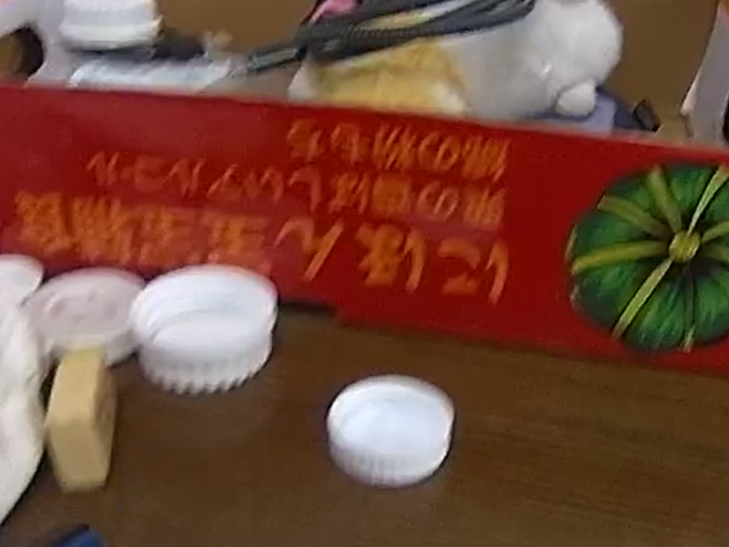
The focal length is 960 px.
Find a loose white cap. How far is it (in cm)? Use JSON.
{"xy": [390, 430], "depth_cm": 23.1}
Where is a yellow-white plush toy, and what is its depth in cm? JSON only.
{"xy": [523, 55], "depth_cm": 32.5}
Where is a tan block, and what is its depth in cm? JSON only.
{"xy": [80, 402], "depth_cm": 21.4}
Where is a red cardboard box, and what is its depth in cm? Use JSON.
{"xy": [420, 235], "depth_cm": 26.3}
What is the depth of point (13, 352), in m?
0.234
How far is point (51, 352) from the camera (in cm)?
25.3
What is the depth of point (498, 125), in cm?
24.1
